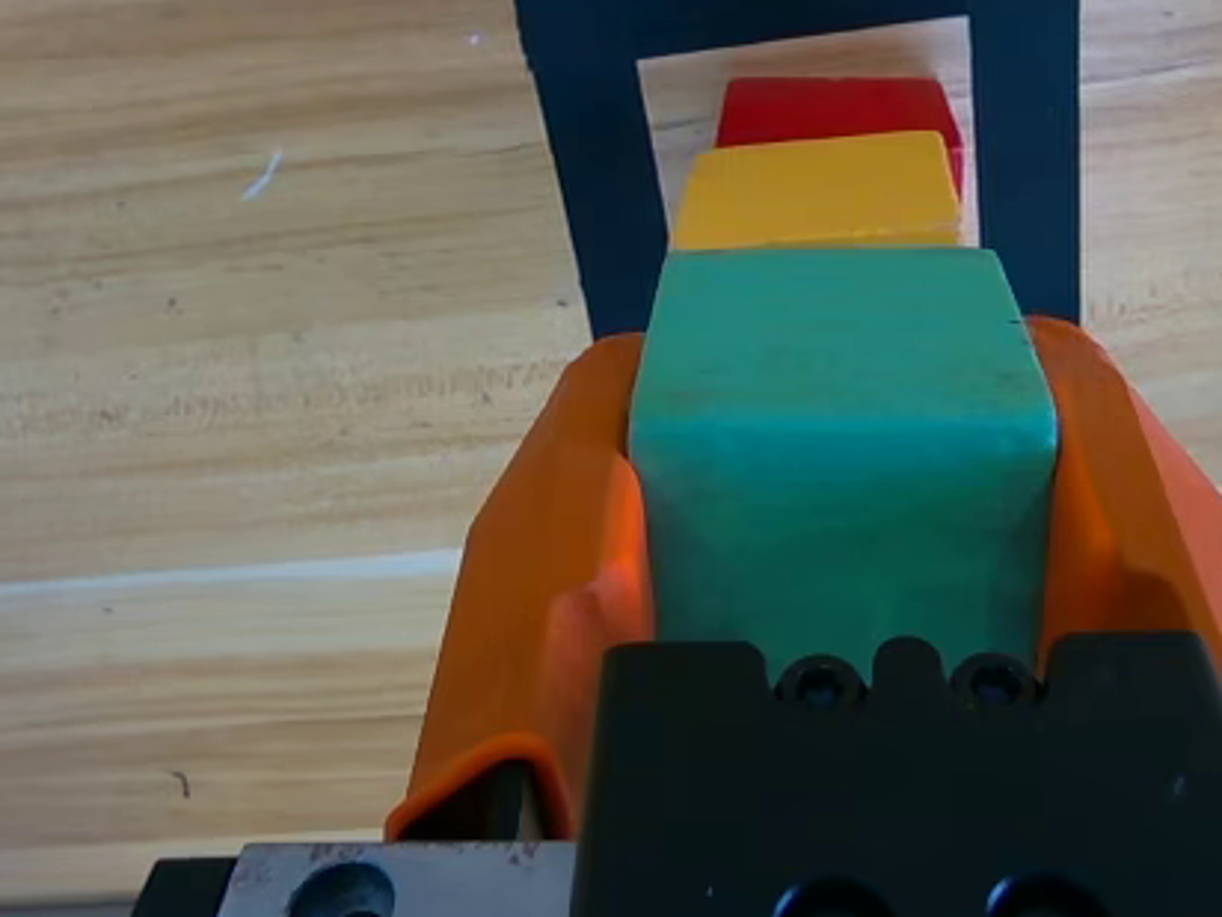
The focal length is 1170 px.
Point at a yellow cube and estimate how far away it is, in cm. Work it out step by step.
Position in the image: (873, 191)
Edges: (685, 194), (952, 187)
Apparent size = sqrt((952 - 685)^2 + (194 - 187)^2) = 267 px
True size: about 3.7 cm
Distance = focal length * true size / apparent size = 1170 * 3.7 / 267 = 16.2 cm
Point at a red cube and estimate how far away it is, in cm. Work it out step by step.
Position in the image: (769, 111)
Edges: (727, 94), (960, 137)
Apparent size = sqrt((960 - 727)^2 + (137 - 94)^2) = 237 px
True size: about 4.4 cm
Distance = focal length * true size / apparent size = 1170 * 4.4 / 237 = 21.7 cm
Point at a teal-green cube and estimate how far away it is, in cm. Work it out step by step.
Position in the image: (840, 431)
Edges: (636, 465), (1054, 459)
Apparent size = sqrt((1054 - 636)^2 + (465 - 459)^2) = 418 px
True size: about 3.9 cm
Distance = focal length * true size / apparent size = 1170 * 3.9 / 418 = 10.9 cm
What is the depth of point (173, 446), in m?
0.265
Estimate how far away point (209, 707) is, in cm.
30.1
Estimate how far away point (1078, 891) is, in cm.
6.1
